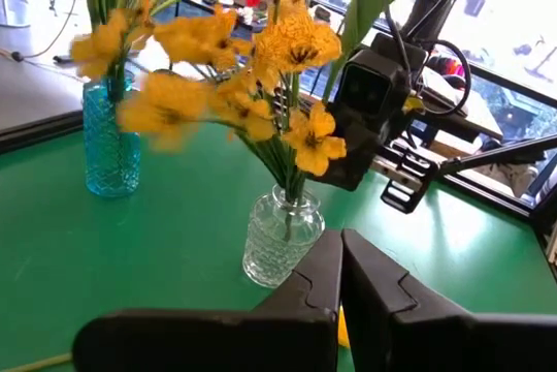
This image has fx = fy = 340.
* **fingertip plane to the blue vase at x=111, y=145 (inches):** 9.5
* **the blue vase at x=111, y=145 L/R:** left
